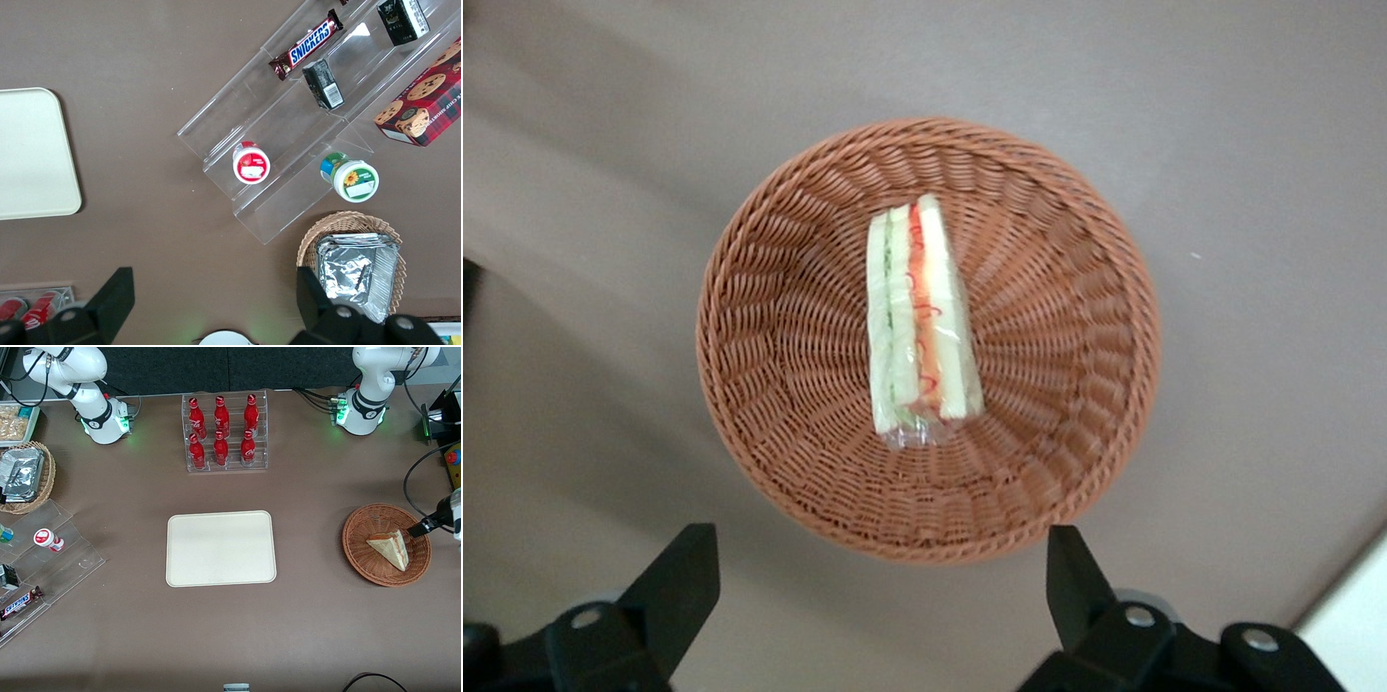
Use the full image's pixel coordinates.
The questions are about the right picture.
The physical width of the round reddish-brown wicker basket @ [754, 375] comes out to 28.7cm.
Out of the round reddish-brown wicker basket @ [754, 375] and the sandwich @ [923, 325], closest to the camera is the sandwich.
The distance separating the sandwich @ [923, 325] and the round reddish-brown wicker basket @ [754, 375] is roughly 15.3cm.
